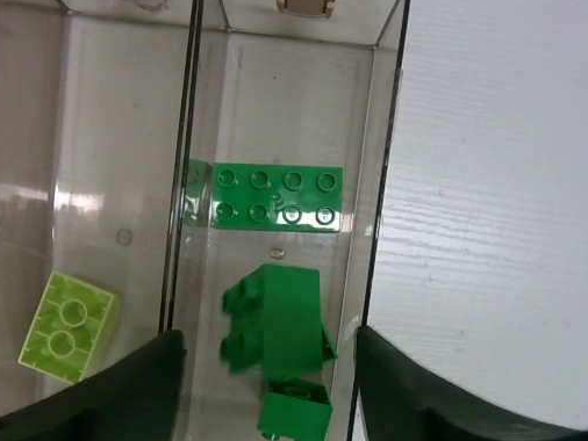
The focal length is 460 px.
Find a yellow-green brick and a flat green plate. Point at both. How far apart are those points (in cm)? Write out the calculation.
Yellow-green brick: at (67, 325), depth ≈ 21.4 cm
Flat green plate: at (277, 196), depth ≈ 22.1 cm
Difference in the image plane ≈ 11.6 cm
Depth difference = 22.1 - 21.4 = 0.7 cm
Distance = √(difference in the image plane² + depth difference²) = √(11.6² + 0.7²) = 11.6 cm
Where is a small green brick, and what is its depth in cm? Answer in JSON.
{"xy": [296, 414], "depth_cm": 20.9}
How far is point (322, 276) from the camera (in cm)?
23.6
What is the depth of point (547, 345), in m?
0.24
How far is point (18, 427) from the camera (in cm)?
7.3
